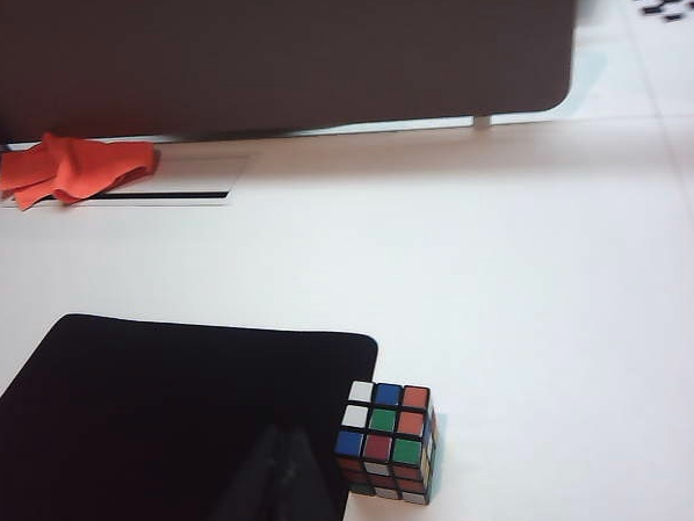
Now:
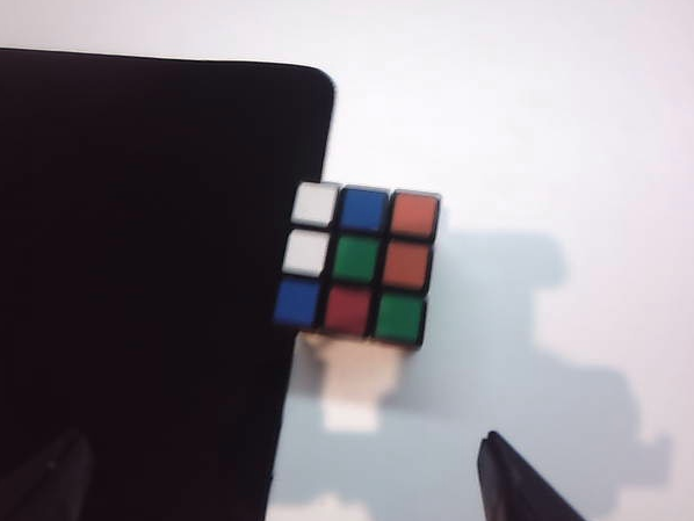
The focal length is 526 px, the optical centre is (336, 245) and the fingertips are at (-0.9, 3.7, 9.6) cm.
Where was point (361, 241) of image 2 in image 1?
[386, 410]
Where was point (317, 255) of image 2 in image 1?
[361, 417]
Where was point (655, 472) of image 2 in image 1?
out of view
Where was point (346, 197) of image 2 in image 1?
[378, 388]
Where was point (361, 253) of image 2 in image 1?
[386, 416]
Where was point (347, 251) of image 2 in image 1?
[378, 415]
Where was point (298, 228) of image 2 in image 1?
[351, 403]
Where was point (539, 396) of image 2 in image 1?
out of view
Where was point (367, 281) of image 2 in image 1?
[390, 430]
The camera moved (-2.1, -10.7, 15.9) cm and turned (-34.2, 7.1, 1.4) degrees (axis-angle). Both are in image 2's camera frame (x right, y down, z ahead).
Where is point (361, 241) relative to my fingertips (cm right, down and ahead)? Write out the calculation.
Match in image 1: (386, 410)
Lens distortion: small
Corrected for the turn = (386, 410) rotated by (34.2, -7.1, -1.4) degrees = (319, 85)
Shift in y = 85 − 241 = -156 px
Pixels from centre = 85 − 245 = -160 px
Depth = (focal length × move down − pixels from centre × move ahead) ÷ shift = (526 × (-10.7) − (-160) × 15.9) ÷ (-156) = (-5628.2 − (-2544)) ÷ (-156) = -3084.2 ÷ (-156) = 19.8 cm
Right of the camera = (x − centre x) × depth ÷ focal length = (361 − 336) × 19.8 ÷ 526 = 0.9 cm
Down from the camera = (y − centre y) × depth ÷ focal length = (241 − 245) × 19.8 ÷ 526 = -0.2 cm
Offset = (right, down, depth) − fingertips = (0.9, -0.2, 19.8) − (-0.9, 3.7, 9.6) = (1.8, -3.9, 10.2) cm
Between the fingers? no
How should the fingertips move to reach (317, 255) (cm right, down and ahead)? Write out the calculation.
Match in image 1: (361, 417)
Lens distortion: small
Corrected for the turn = (361, 417) rotated by (34.2, -7.1, -1.4) degrees = (294, 93)
Shift in y = 93 − 255 = -162 px
Pixels from centre = 93 − 245 = -152 px
Depth = (focal length × move down − pixels from centre × move ahead) ÷ shift = (526 × (-10.7) − (-152) × 15.9) ÷ (-162) = (-5628.2 − (-2416.8)) ÷ (-162) = -3211.4 ÷ (-162) = 19.8 cm
Right of the camera = (x − centre x) × depth ÷ focal length = (317 − 336) × 19.8 ÷ 526 = -0.7 cm
Down from the camera = (y − centre y) × depth ÷ focal length = (255 − 245) × 19.8 ÷ 526 = 0.4 cm
Offset = (right, down, depth) − fingertips = (-0.7, 0.4, 19.8) − (-0.9, 3.7, 9.6) = (0.2, -3.3, 10.2) cm
Between the fingers? no
